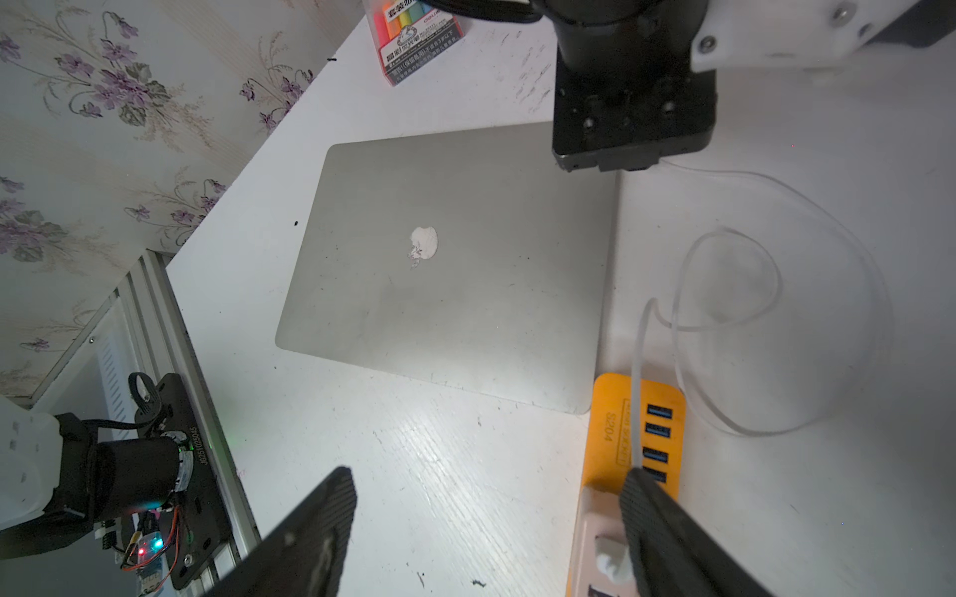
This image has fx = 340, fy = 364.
Prompt: distance gripper fingertips→the charger @ (614,563)? Use millimetres. Return JSON.
Response: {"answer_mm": 85}

Prompt: How far across, left or right, is the strip @ (610,429) from the jaws? Use millimetres. Return JSON. Use signs: + is right.
Response: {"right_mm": 77}

Prompt: How far must the end effector move forward until its tips are level with the strip @ (610,429)? Use millimetres. Return JSON.
Response: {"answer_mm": 81}

